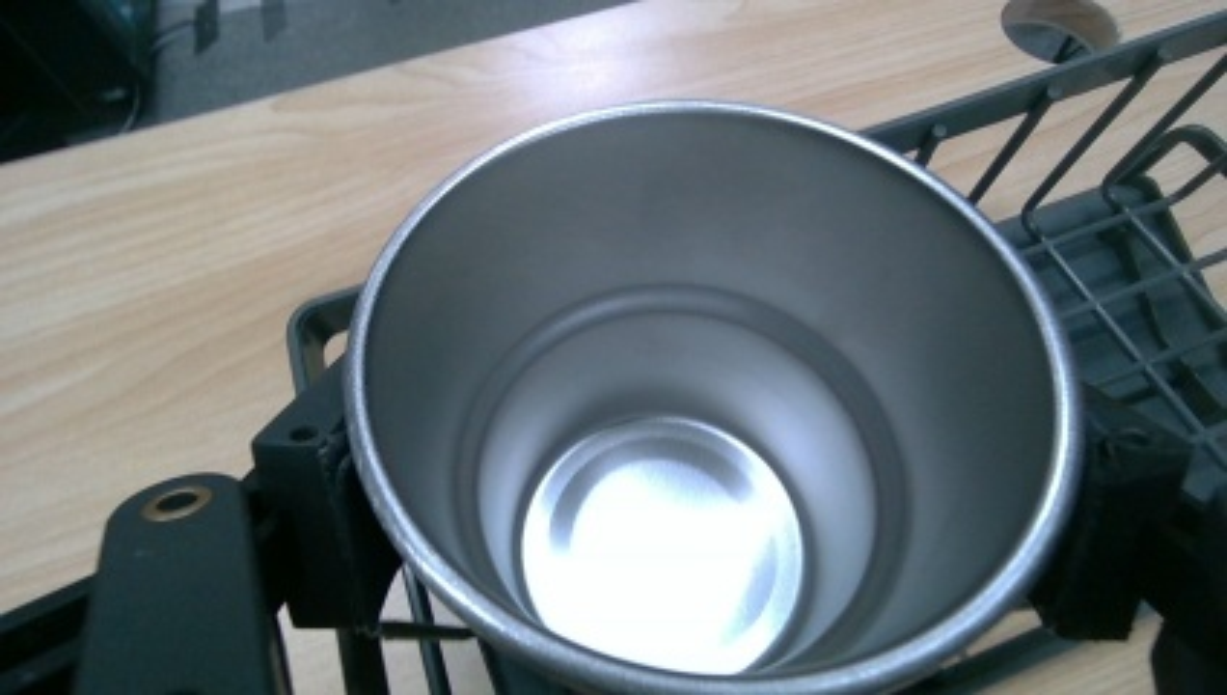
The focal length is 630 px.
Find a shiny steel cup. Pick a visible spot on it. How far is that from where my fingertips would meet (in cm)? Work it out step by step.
Where the fingertips would meet: at (669, 359), depth ≈ 11.2 cm
Shiny steel cup: at (710, 392), depth ≈ 12.5 cm
Forward = object depth - fingertip depth = 12.5 - 11.2 = 1.3 cm
Right of the fingertips ≈ 0.9 cm
Down from the fingertips ≈ 0.7 cm
Distance = sqrt(forward^2 + right^2 + down^2) = sqrt(1.3^2 + 0.9^2 + 0.7^2) = 1.7 cm
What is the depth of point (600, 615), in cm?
11.0
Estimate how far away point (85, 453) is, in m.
0.21
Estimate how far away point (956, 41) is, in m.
0.28
